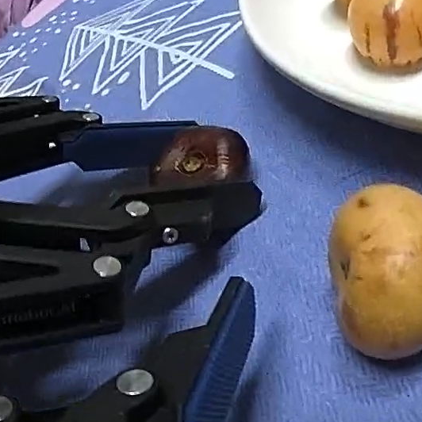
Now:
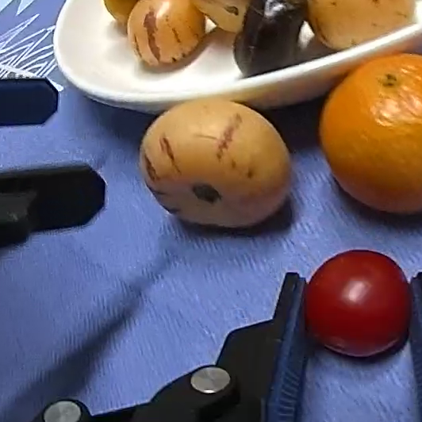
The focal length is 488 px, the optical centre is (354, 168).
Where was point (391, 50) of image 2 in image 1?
out of view
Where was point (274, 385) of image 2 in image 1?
on the gripper
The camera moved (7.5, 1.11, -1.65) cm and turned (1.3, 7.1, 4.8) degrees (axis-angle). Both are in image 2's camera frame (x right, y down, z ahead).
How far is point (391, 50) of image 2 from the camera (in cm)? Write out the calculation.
Same point in image 1: out of view, so can't triangulate
Depth ≈ 14.6 cm
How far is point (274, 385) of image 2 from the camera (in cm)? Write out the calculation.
Same point in image 1: it moves with the camera, so can't triangulate
Depth ≈ 8.0 cm
